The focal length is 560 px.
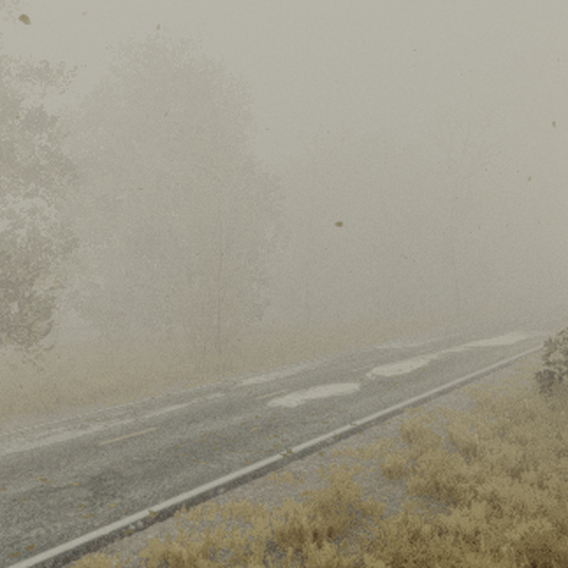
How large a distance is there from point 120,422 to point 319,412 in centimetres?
497

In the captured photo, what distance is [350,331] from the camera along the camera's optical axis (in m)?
34.1

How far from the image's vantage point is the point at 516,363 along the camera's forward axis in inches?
830

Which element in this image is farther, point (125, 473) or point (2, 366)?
point (2, 366)

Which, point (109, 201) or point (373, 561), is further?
point (109, 201)

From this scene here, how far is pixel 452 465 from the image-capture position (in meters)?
9.08

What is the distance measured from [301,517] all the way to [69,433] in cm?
785

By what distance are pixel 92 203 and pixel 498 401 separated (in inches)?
950

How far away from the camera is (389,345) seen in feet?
88.7

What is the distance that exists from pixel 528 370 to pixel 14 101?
19919mm

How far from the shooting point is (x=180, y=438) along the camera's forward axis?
40.2 ft

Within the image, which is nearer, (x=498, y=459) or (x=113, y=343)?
(x=498, y=459)

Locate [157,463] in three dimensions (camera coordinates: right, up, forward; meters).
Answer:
(-2.42, -3.40, 10.72)

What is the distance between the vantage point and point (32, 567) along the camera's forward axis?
23.3 ft

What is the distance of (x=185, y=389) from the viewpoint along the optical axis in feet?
64.5

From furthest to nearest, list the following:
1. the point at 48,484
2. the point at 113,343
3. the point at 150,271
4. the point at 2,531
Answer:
the point at 150,271 > the point at 113,343 > the point at 48,484 > the point at 2,531

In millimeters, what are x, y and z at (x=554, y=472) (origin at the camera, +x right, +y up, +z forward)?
(4253, -2958, 9144)

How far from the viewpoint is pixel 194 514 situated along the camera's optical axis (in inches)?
336

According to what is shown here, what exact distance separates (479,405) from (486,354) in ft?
26.4

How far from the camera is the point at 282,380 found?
1877 cm

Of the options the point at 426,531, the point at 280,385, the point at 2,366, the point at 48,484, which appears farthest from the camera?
the point at 2,366
